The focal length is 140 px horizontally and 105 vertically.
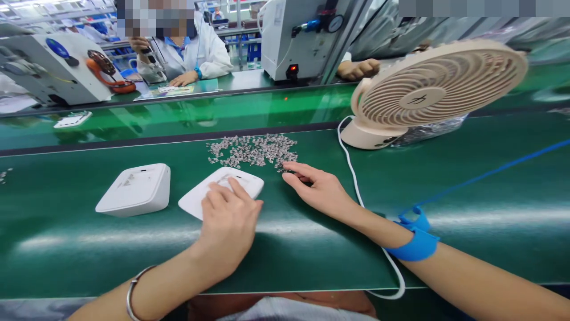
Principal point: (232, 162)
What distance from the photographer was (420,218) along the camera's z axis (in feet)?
0.569

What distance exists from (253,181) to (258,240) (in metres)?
0.114

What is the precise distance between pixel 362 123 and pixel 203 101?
1.073 metres

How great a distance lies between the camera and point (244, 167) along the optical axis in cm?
29.8

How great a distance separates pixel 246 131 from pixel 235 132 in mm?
64

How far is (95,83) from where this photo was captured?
23.46 inches

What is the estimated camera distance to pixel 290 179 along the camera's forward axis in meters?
0.229

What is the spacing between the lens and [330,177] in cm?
19.5

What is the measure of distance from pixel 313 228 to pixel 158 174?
11.07 inches

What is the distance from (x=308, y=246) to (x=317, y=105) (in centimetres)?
76.3

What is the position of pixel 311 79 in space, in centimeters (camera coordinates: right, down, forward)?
(31.6, -44.1, 57.1)

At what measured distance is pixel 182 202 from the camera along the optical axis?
0.209 meters

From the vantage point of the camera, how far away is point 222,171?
26.5 centimetres

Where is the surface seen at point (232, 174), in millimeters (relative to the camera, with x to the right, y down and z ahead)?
(-1, 30, 263)

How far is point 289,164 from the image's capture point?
0.251 m

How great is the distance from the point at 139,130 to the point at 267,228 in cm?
95.2

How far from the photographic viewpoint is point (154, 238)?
0.218 m

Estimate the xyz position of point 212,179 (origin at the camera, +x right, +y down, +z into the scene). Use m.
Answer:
(-0.035, 0.039, 0.252)
